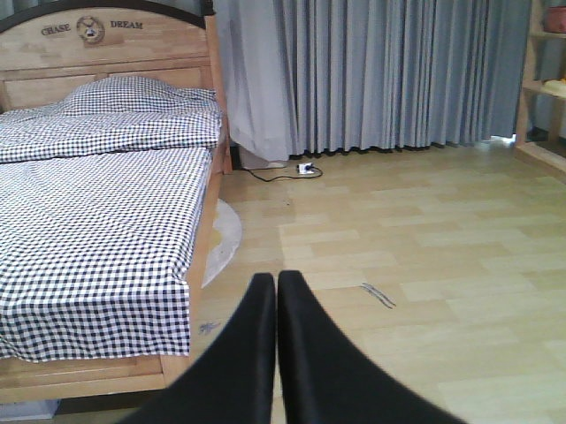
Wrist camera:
The spot at <101, 380> and the spot at <69, 222> differ in depth, and the closer of them is the spot at <101, 380>.
The spot at <263, 253> is at a depth of one hundred eighty-five centimetres.
Taking depth into account, the spot at <279, 190> and the spot at <263, 253> are sixty-nine centimetres apart.
From the spot at <101, 380> to the spot at <470, 321> it is one hundred nine centimetres.
The spot at <237, 215> has a depth from the camera of two hundred thirty-seven centimetres.
By my estimate, the spot at <306, 27> is two hundred ninety-one centimetres from the camera.
Looking through the camera, the spot at <470, 321> is about one hundred forty centimetres away.
